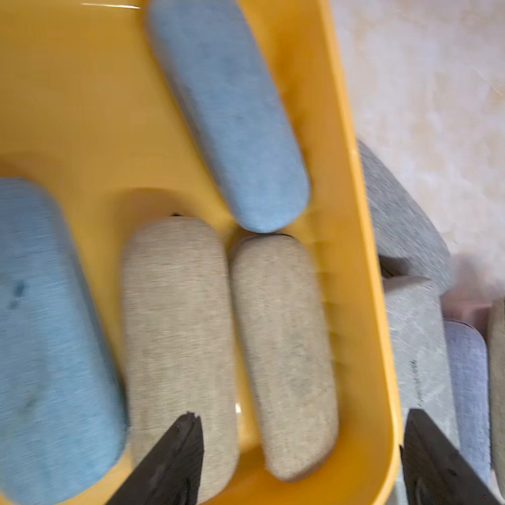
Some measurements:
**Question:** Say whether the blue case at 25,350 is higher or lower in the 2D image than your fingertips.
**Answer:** higher

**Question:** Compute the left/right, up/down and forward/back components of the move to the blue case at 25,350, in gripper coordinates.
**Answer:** 12.9 cm left, 3.0 cm down, 6.2 cm forward

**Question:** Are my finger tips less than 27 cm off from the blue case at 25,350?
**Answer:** yep

